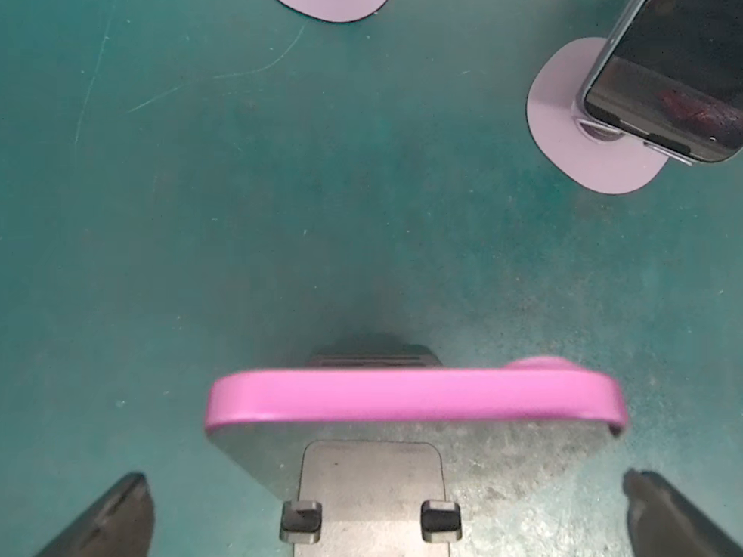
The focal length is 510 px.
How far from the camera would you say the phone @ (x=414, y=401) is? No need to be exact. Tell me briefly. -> Roughly 3in.
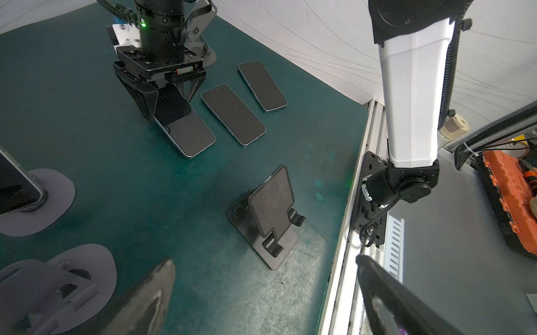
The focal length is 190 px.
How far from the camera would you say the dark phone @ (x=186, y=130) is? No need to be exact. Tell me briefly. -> Roughly 14in.
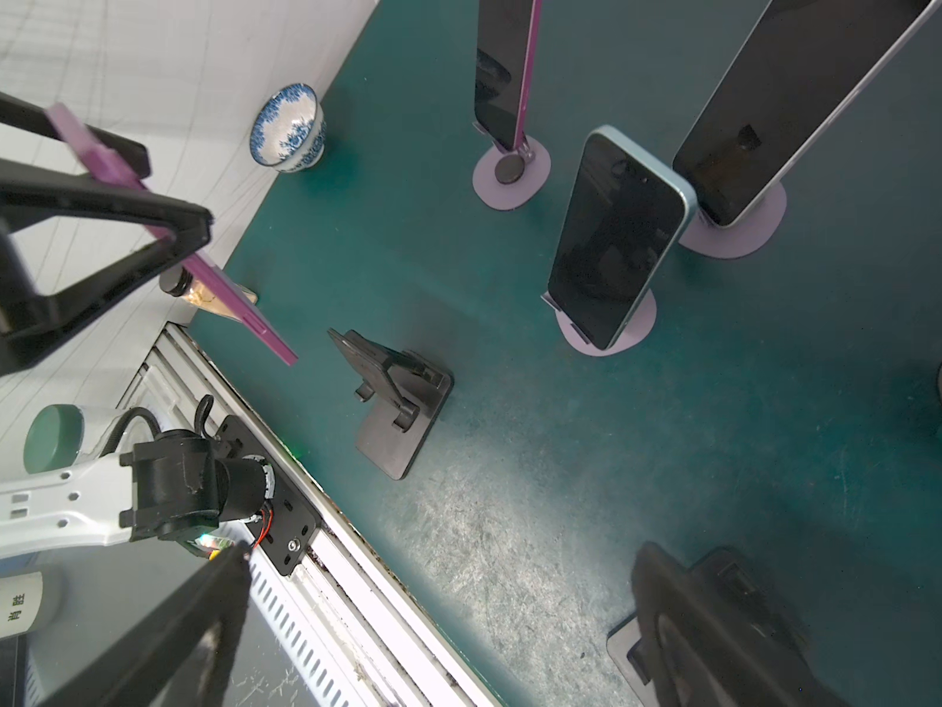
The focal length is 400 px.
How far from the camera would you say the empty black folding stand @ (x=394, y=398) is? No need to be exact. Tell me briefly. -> Roughly 14in.
